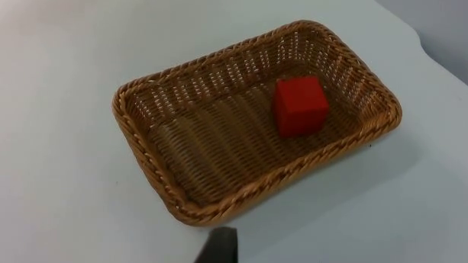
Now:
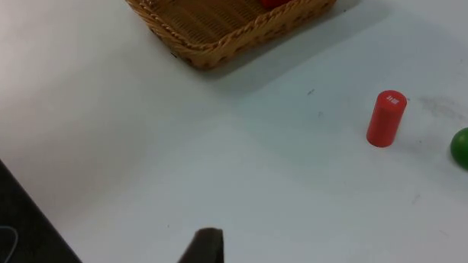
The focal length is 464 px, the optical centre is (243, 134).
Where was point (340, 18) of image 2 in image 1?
[363, 156]
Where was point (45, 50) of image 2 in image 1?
[19, 158]
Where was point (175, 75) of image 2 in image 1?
[165, 218]
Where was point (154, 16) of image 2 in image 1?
[148, 157]
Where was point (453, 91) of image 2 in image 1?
out of view
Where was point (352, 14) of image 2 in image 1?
[378, 151]
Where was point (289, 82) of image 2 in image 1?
[295, 247]
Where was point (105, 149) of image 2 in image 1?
out of view
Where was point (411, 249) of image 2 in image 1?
out of view
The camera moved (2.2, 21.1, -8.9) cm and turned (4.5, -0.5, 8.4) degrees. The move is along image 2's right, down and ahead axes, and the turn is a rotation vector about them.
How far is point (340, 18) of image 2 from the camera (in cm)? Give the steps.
In image 1: (363, 156)
Lens distortion: small
Corrected for the turn = (363, 156) rotated by (-4.5, 0.5, -8.4) degrees = (373, 174)
Disparity in y = 174 - 18 = 156 px
Pixels from centre = 174 - 134 = 40 px
Depth = (focal length · move down - pixels from centre · move ahead) / disparity = (464 · 21.1 - 40 · (-8.9)) / 156 = (9790.4 - (-356)) / 156 = 10146.4 / 156 = 65.0 cm
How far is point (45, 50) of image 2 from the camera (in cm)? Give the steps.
In image 1: (19, 158)
Lens distortion: small
Corrected for the turn = (19, 158) rotated by (-4.5, 0.5, -8.4) degrees = (30, 227)
Disparity in y = 227 - 50 = 177 px
Pixels from centre = 227 - 134 = 93 px
Depth = (focal length · move down - pixels from centre · move ahead) / disparity = (464 · 21.1 - 93 · (-8.9)) / 177 = (9790.4 - (-827.7)) / 177 = 10618.1 / 177 = 60.0 cm
